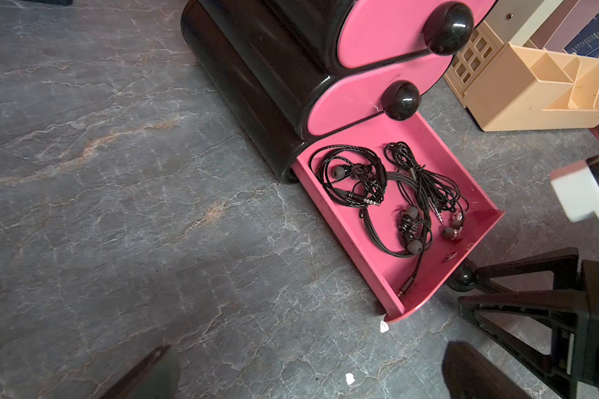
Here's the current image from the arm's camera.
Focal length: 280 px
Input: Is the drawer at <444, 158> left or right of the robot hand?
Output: right
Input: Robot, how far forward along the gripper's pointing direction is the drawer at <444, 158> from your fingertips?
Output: around 9.4 inches
